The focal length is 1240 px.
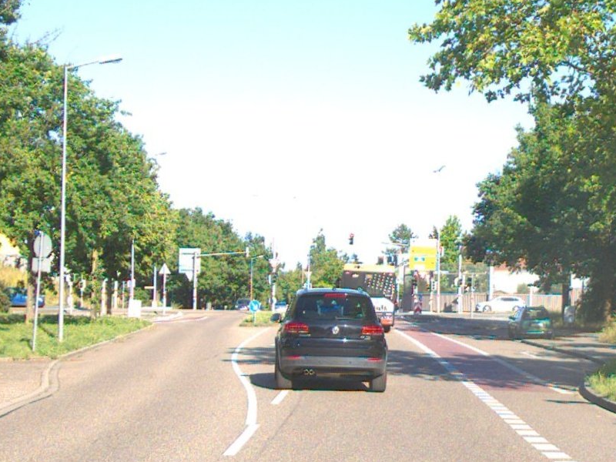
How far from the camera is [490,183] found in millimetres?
72997

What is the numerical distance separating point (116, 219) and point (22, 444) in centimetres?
3701

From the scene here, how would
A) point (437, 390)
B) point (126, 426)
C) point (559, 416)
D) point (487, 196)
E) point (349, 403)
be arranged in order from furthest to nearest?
point (487, 196), point (437, 390), point (349, 403), point (559, 416), point (126, 426)

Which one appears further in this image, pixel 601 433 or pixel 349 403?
pixel 349 403

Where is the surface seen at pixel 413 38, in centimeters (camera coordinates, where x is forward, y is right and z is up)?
(1975, 167, 289)

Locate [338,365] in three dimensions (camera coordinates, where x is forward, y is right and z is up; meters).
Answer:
(19.63, 0.48, -2.02)

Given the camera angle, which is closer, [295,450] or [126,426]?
[295,450]

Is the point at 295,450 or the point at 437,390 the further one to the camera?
the point at 437,390

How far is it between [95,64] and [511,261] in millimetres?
32614

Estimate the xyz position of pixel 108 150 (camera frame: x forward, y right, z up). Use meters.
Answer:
(46.01, -7.16, 2.75)

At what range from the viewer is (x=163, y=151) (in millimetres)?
66479

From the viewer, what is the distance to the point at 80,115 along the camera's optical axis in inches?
1780

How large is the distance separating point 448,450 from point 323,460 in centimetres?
164

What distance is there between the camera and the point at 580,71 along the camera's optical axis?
70.2 feet

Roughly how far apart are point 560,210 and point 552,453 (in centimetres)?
3996

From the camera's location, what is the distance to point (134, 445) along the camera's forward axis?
518 inches

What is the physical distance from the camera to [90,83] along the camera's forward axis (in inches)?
1917

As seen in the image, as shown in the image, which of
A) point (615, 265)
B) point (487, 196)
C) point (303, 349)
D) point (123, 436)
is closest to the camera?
point (123, 436)

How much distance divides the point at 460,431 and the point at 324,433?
5.50ft

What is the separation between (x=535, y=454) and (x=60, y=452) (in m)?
4.83

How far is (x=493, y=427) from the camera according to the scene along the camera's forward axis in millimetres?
15300

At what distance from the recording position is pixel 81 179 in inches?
1734

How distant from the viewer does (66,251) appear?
39689 mm
